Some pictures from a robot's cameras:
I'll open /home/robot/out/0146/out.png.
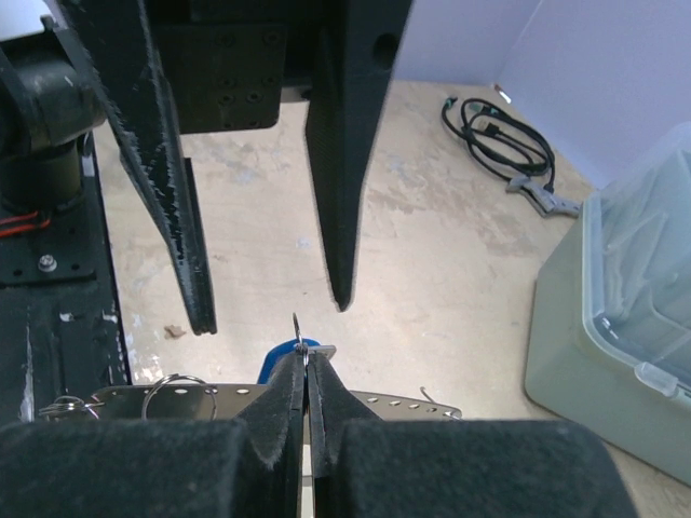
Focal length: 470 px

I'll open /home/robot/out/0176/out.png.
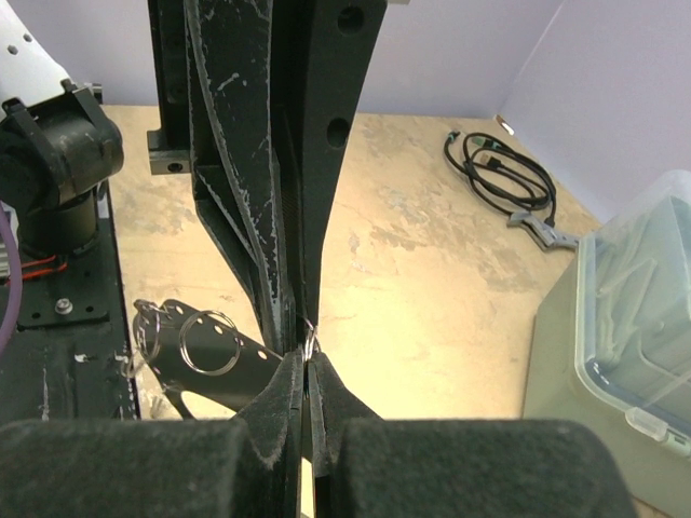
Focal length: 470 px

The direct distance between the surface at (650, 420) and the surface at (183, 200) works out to 0.475 meters.
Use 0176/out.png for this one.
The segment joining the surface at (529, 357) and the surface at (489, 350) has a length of 0.047 meters.
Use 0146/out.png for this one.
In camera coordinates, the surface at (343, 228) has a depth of 0.143 meters.
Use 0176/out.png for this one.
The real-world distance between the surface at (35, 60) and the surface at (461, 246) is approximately 0.490 meters.
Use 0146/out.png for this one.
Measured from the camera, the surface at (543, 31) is 0.844 meters away.
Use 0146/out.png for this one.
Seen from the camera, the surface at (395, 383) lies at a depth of 0.399 meters.
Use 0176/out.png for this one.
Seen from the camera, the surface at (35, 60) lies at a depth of 0.321 meters.
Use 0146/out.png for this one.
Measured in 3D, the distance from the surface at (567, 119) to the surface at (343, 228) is 0.808 meters.
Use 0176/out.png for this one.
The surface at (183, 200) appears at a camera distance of 0.521 meters.
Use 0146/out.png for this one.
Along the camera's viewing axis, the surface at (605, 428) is 0.408 meters out.
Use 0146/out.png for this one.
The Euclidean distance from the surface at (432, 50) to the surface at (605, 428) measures 0.655 meters.
